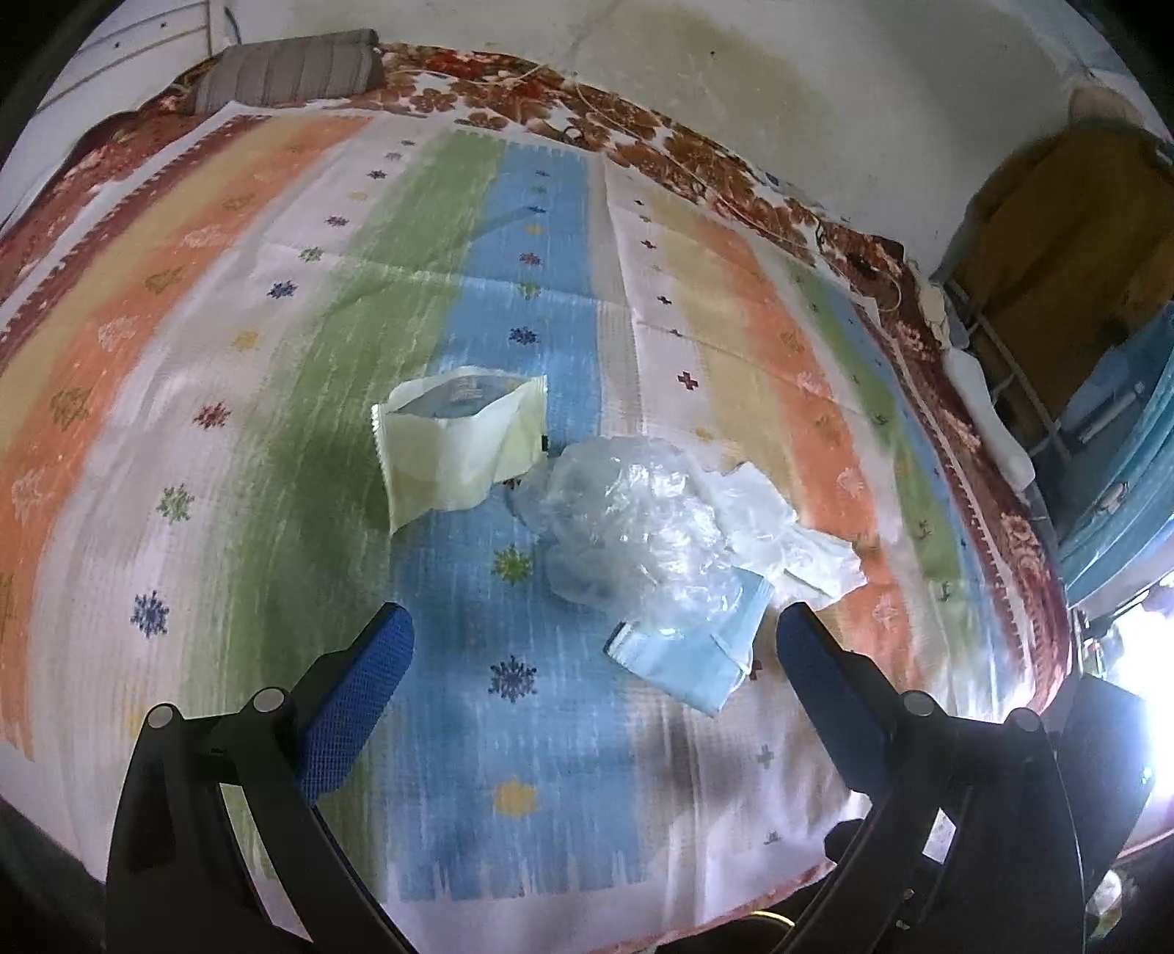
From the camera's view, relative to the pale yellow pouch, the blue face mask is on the right.
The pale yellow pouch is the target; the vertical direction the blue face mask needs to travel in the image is up.
